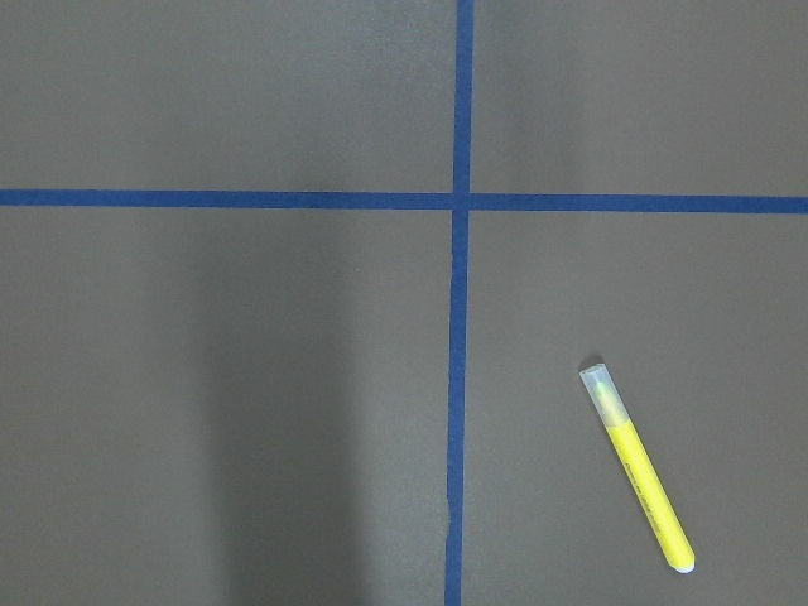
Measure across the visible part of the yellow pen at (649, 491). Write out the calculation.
Actual size: about 13.8 cm
Edges: (591, 366), (687, 572)
Apparent size = sqrt((687 - 591)^2 + (572 - 366)^2) = 227 px
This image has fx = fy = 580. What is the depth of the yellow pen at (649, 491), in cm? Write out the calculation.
Distance = focal length * actual size / apparent size = 580 * 13.8 / 227 = 35.3 cm
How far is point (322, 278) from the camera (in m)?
0.36
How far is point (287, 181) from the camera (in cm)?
35.4
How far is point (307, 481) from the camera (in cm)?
36.1
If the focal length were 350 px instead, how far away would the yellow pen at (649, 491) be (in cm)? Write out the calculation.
Distance = focal length * actual size / apparent size = 350 * 13.8 / 227 = 21.3 cm
